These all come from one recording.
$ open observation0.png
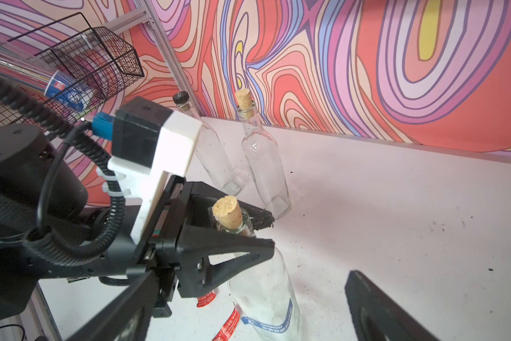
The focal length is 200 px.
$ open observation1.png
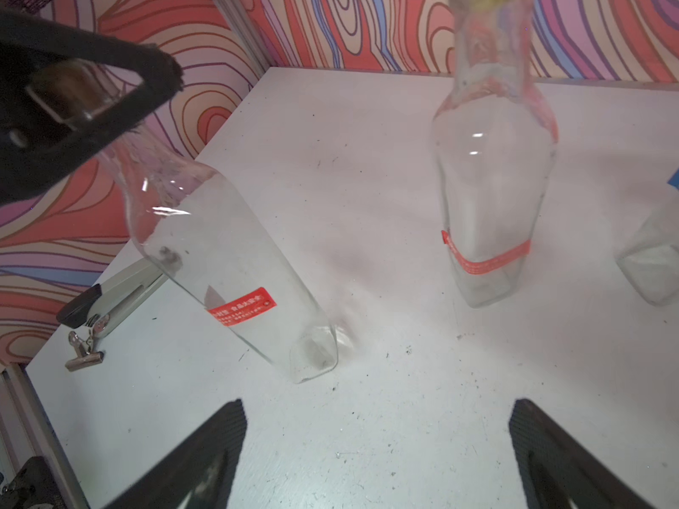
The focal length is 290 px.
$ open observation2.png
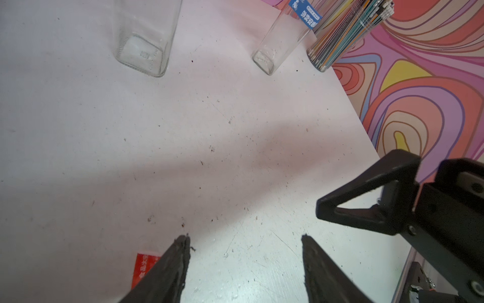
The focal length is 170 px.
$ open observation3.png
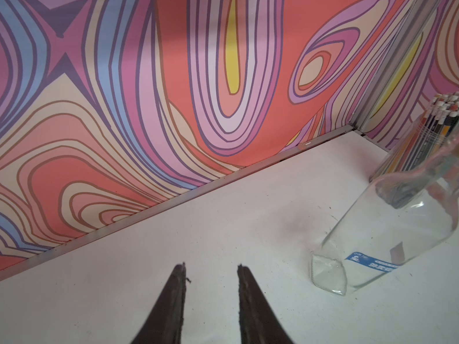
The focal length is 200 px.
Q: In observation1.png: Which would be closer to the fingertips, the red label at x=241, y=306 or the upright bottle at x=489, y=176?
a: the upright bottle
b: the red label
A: a: the upright bottle
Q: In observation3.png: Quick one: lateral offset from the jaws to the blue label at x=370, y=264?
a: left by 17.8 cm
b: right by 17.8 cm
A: b: right by 17.8 cm
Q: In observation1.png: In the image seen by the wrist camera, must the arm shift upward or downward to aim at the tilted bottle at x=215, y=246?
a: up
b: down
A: a: up
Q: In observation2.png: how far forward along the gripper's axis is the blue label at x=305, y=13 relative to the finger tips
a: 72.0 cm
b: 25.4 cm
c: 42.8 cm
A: b: 25.4 cm
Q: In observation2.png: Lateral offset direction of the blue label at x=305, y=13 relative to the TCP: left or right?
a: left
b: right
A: b: right
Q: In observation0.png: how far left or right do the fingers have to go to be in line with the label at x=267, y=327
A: right by 1.6 cm
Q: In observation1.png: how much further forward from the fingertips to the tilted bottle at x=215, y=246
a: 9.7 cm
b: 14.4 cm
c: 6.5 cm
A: a: 9.7 cm
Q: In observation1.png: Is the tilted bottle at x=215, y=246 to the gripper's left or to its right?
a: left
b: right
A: a: left
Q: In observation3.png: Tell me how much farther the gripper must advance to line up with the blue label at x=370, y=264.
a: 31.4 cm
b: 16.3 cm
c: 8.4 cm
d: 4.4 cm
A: c: 8.4 cm
